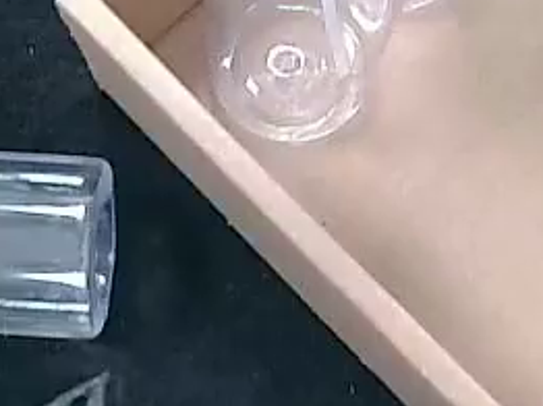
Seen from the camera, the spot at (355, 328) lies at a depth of 7.9 inches.
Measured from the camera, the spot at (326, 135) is 9.7 inches away.
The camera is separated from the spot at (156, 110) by 7.9 inches.
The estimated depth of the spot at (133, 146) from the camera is 9.7 inches.
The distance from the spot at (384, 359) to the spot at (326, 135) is 2.7 inches.
